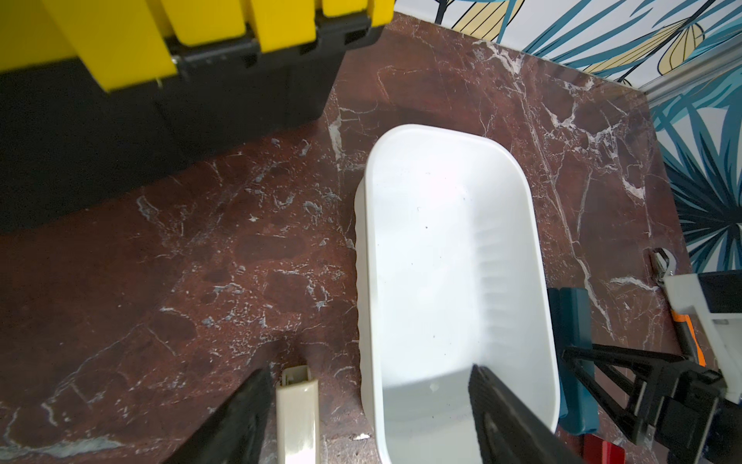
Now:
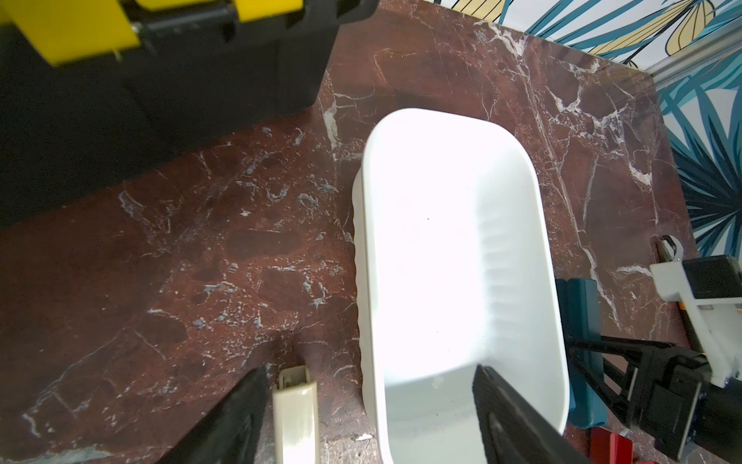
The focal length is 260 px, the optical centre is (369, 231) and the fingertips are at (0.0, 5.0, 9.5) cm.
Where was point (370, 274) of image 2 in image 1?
[371, 279]
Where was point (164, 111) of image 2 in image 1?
[185, 125]
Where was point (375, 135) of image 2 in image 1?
[377, 149]
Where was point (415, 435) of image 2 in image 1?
[411, 435]
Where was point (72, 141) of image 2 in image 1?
[103, 151]
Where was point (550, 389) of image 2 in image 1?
[542, 394]
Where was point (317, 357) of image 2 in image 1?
[318, 357]
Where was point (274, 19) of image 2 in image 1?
[290, 49]
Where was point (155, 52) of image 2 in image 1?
[189, 79]
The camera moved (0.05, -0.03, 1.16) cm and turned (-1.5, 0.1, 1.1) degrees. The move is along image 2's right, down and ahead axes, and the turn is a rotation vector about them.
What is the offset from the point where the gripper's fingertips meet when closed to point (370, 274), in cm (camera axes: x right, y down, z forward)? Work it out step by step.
Same point in image 1: (371, 279)
Lens distortion: small
Corrected for the turn = (371, 279) rotated by (1.5, -0.1, -1.1) degrees = (371, 272)
Disparity in y = 272 - 274 = -2 px, too small to triangulate
Estimated depth ≈ 15.9 cm
Right of the camera = (x - centre x) · depth / focal length = (370 - 369) · 15.9 / 260 = 0.1 cm
Down from the camera = (y - centre y) · depth / focal length = (274 - 231) · 15.9 / 260 = 2.6 cm
From the fingertips = (right, down, depth) - fingertips = (0.1, 2.6, 15.9) - (0.0, 5.0, 9.5) = (0.1, -2.4, 6.4) cm
Would the fingertips close on that exact spot? no
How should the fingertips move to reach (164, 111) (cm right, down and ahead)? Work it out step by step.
Same point in image 1: (185, 125)
Lens distortion: small
Corrected for the turn = (185, 125) rotated by (1.5, -0.1, -1.1) degrees = (180, 120)
Disparity in x = 180 - 164 = 16 px
Pixels from centre = 180 - 369 = -189 px
Depth = (focal length · move right - pixels from centre · move ahead) / disparity = (260 · 0.05 - (-189) · 1.16) / 16 = (13 - (-219.24)) / 16 = 232.24 / 16 = 14.5 cm
Right of the camera ≈ -11.5 cm
Down from the camera ≈ -6.3 cm
From the fingertips = (right, down, depth) - fingertips = (-11.5, -6.3, 14.5) - (0.0, 5.0, 9.5) = (-11.5, -11.3, 5.0) cm
Would the fingertips close on that exact spot? no
